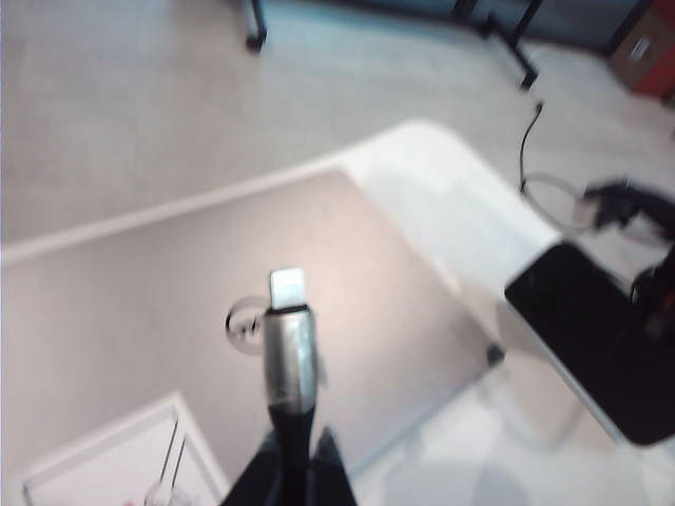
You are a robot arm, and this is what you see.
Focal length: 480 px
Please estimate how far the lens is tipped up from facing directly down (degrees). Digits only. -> 44
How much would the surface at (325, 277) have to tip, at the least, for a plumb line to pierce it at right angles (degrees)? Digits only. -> 3
